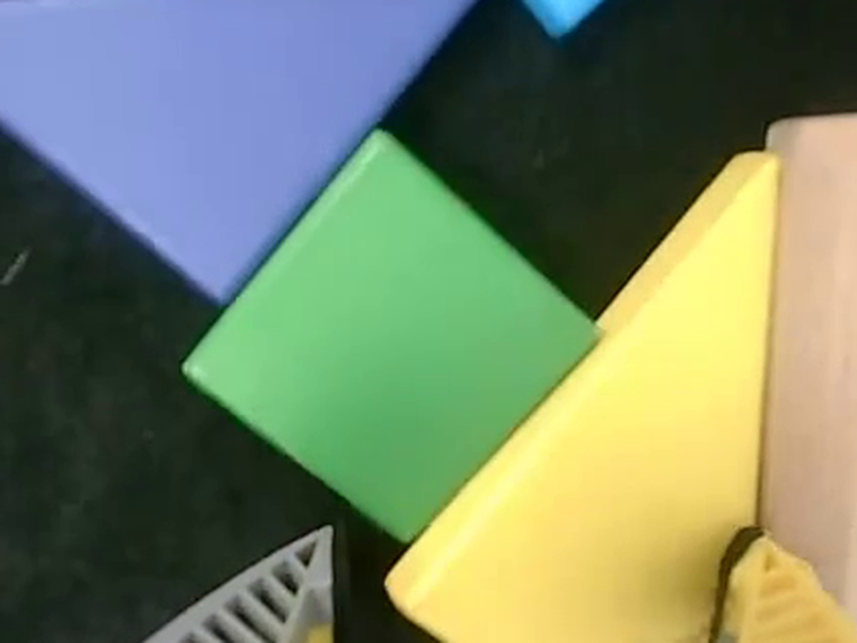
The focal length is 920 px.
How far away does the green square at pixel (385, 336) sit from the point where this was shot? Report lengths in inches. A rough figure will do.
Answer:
4
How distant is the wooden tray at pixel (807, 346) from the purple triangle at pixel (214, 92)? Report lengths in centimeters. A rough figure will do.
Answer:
7
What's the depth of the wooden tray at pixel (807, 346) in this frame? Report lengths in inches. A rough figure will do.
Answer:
4
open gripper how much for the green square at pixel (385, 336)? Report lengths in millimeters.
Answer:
34
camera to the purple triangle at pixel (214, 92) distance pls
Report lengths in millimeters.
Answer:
97
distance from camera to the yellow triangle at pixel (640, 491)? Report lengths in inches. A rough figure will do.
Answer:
4
